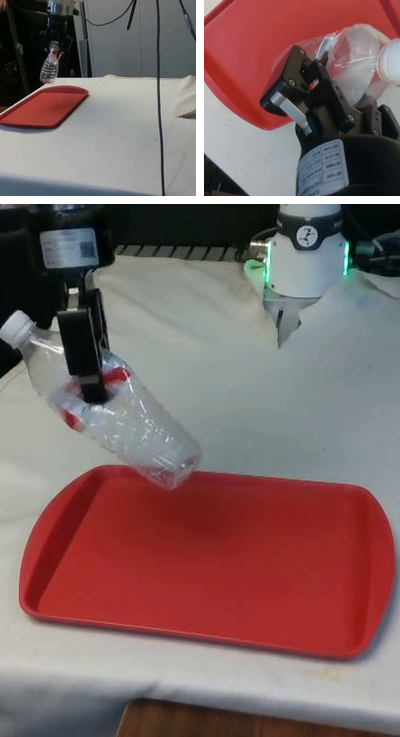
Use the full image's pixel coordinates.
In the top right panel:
Operator: how far past pixel (332, 32) is pixel (271, 189), depth-wise
[1] 0.033 m
[2] 0.276 m
[3] 0.066 m
[4] 0.135 m
Robot: [2] 0.276 m
Operator: quick q: pixel (279, 126) farther from cam than pixel (244, 148)?
[1] No
[2] Yes
Robot: [1] No
Operator: What's the straight distance from the tray at pixel (275, 45) over to pixel (373, 11)?
[1] 0.291 m
[2] 0.110 m
[3] 0.179 m
[4] 0.472 m
Robot: [3] 0.179 m
Operator: For pixel (314, 24) and pixel (207, 81), which is farther from the camera?
[1] pixel (314, 24)
[2] pixel (207, 81)
Robot: [2] pixel (207, 81)
Operator: Looking at this photo, what's the depth of the tray at pixel (275, 45)?
[1] 0.458 m
[2] 0.996 m
Robot: [1] 0.458 m
Operator: What's the camera depth reading for pixel (373, 11)?
[1] 0.741 m
[2] 0.388 m
Robot: [2] 0.388 m
Operator: Tell me the distance between pixel (314, 24) and pixel (271, 189).
[1] 0.479 m
[2] 1.055 m
[3] 0.711 m
Robot: [1] 0.479 m
